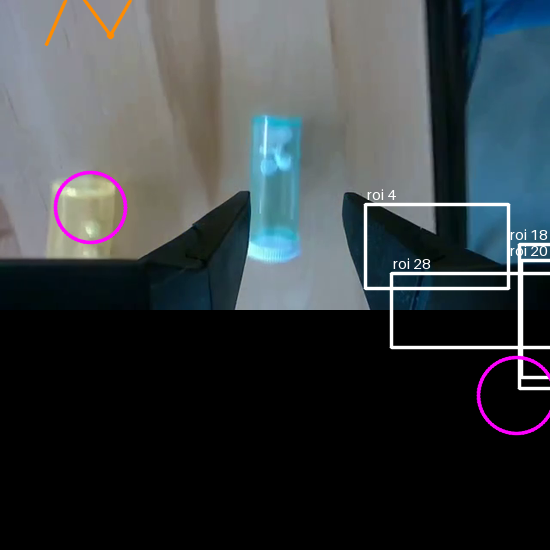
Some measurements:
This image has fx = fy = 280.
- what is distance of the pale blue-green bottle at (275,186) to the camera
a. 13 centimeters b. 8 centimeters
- a
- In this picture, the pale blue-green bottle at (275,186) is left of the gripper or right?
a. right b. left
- b
